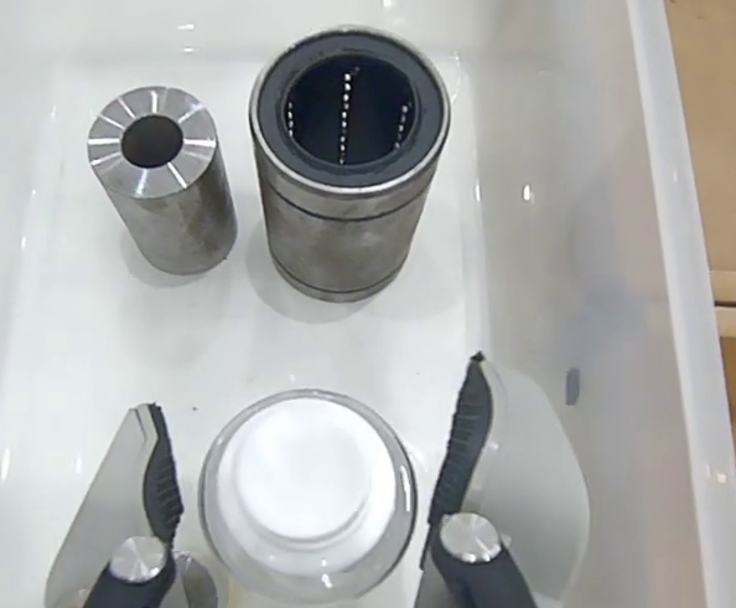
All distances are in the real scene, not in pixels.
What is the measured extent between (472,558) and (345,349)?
0.134 m

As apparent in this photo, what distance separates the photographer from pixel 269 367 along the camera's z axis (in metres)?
0.207

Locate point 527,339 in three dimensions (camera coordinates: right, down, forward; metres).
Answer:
(0.050, 0.011, 0.193)

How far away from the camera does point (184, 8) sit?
0.767ft

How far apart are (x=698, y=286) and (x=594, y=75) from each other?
6.8 centimetres

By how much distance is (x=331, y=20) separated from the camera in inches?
9.58

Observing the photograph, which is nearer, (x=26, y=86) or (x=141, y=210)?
(x=141, y=210)

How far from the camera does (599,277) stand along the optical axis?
0.149 metres

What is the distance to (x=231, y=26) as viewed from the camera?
24.2 centimetres

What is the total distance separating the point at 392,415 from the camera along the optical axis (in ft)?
0.671

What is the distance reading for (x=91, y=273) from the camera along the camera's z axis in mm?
215

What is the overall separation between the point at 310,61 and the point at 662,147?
3.55 inches

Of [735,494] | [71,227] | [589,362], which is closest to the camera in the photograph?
[735,494]

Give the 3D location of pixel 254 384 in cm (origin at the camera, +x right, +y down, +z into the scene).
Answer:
(-4.1, 2.8, 20.5)

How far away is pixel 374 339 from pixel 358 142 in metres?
0.067

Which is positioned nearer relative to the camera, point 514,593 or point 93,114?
point 514,593

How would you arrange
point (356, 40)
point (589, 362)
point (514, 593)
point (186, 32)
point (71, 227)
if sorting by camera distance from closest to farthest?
point (514, 593), point (589, 362), point (356, 40), point (71, 227), point (186, 32)

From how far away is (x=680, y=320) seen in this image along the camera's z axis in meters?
0.118

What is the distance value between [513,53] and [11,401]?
0.704 ft

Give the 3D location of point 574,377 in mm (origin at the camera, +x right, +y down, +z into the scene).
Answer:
(53, 19, 157)

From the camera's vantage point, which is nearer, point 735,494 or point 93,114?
point 735,494

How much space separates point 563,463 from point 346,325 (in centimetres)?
12.6

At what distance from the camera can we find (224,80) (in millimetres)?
250
